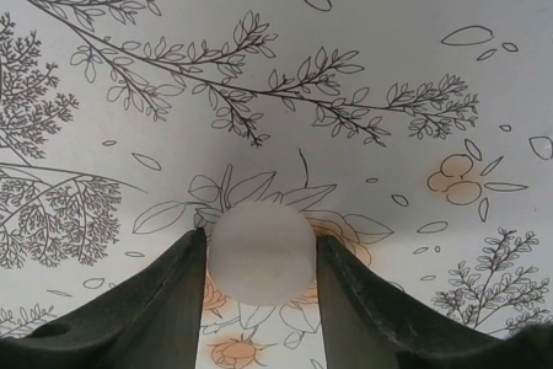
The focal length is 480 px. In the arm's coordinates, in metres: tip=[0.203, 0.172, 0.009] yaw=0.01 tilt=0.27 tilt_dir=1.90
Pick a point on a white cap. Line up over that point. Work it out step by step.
White cap: at (261, 244)
Spot straight below the gripper: (259, 242)
Gap right in the picture ≈ 0.001 m
Gap up in the picture ≈ 0.005 m
Picture right, in the arm's axes = (cos(yaw), sin(yaw)) = (cos(0.01), sin(0.01)) = (1.000, 0.010)
Picture up, in the arm's axes = (-sin(yaw), cos(yaw)) = (-0.010, 1.000)
Move = gap right · picture right + gap up · picture up = 0.001 · (1.000, 0.010) + 0.005 · (-0.010, 1.000) = (0.001, 0.005) m
Goal = tip + move = (0.203, 0.172) + (0.001, 0.005) = (0.204, 0.177) m
Distance to move = √(0.001² + 0.005²) = 0.005 m
Lined up to begin with (within 0.02 m)? 0.005 < 0.02, so yes
